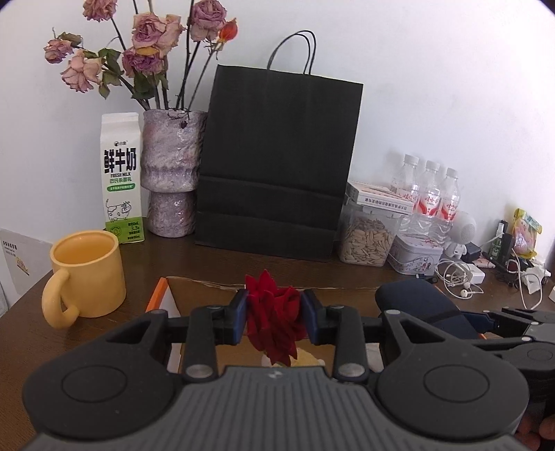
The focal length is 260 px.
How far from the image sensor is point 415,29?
39.7 cm

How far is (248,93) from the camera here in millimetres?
386

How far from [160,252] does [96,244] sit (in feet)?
0.47

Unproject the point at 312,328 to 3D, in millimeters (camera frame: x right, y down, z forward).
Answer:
(15, 41, 104)

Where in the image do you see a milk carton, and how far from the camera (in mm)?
(121, 180), 377 mm

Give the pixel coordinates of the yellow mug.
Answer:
(87, 274)

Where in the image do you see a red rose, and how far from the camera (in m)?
(274,312), 0.136 m

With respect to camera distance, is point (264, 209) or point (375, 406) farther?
point (264, 209)

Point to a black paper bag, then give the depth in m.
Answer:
(278,156), 0.419 m

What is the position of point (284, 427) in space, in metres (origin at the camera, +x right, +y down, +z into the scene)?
(0.002, 0.039, 0.041)

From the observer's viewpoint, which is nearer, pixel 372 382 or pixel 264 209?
pixel 372 382

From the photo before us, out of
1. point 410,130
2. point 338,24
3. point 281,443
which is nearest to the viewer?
point 281,443

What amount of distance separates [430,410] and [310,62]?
55.8 centimetres

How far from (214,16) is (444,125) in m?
0.54

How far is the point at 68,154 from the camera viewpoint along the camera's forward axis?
1.667ft

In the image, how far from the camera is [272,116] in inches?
15.68

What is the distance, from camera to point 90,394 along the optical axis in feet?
0.13

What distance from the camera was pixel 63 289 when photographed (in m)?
0.21

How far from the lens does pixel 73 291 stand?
217 mm

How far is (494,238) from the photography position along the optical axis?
1.753 feet

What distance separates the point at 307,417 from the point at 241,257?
0.42 m
